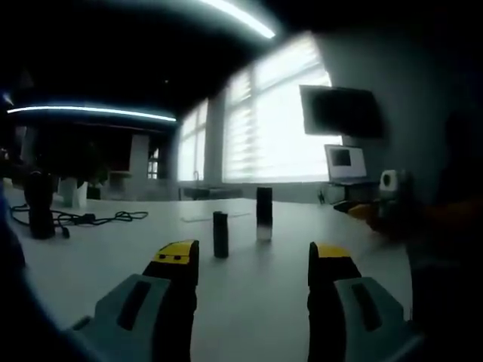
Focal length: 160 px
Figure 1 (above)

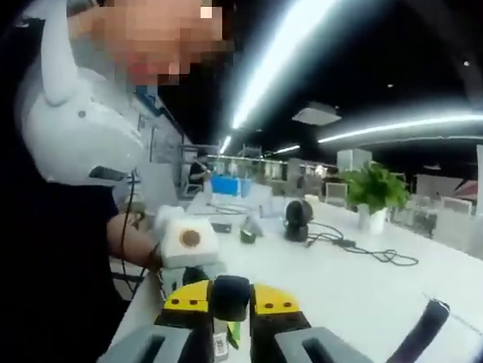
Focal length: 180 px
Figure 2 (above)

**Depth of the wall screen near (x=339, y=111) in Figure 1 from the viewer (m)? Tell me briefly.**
Close to 0.929m.

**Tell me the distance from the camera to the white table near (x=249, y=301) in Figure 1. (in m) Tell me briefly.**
That's 0.143m.

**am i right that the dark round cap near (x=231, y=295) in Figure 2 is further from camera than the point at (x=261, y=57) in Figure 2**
No

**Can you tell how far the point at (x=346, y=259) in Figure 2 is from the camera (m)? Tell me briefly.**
I'd say 0.420m.

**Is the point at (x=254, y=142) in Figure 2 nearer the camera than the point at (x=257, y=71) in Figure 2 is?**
No

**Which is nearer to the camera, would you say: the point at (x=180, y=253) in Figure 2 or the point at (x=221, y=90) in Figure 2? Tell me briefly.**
the point at (x=180, y=253) in Figure 2

